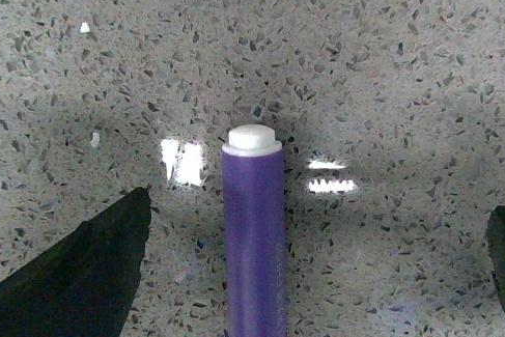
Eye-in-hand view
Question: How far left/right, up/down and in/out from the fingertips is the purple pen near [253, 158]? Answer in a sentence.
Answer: You'd move 0.6 inches left, 0.4 inches up and 0.2 inches forward.

